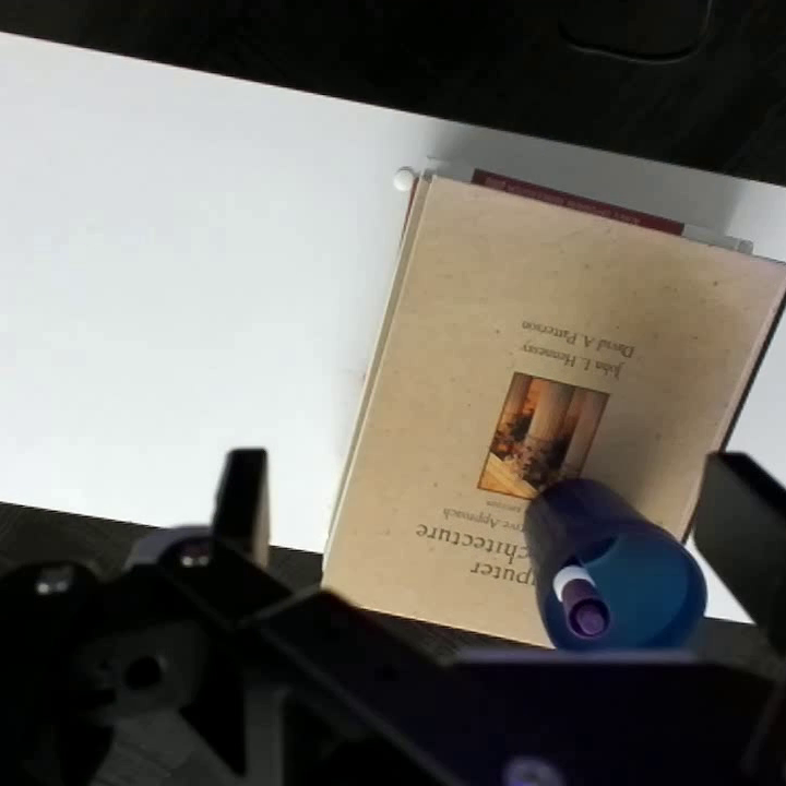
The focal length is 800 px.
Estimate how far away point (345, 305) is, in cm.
50.4
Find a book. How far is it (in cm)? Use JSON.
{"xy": [575, 331], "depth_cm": 41.2}
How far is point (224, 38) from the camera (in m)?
1.023
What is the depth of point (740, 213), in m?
0.489
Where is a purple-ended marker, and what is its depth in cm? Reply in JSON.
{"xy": [575, 591], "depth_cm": 33.6}
